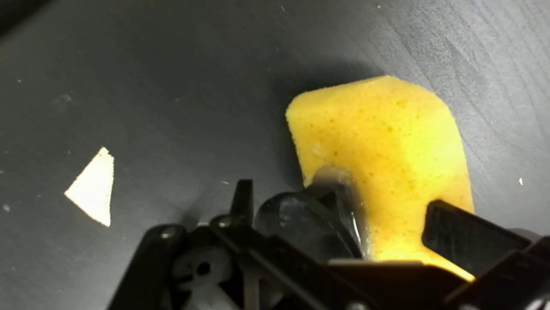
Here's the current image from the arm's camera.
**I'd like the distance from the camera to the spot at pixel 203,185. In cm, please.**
about 22.3 centimeters

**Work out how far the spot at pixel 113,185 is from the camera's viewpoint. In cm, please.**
about 22.7 centimeters

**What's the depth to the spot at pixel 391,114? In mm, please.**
about 145 millimeters

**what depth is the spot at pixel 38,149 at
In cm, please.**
about 22.4 centimeters

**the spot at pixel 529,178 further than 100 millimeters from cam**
yes

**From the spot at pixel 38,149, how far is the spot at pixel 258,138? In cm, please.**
about 15.7 centimeters

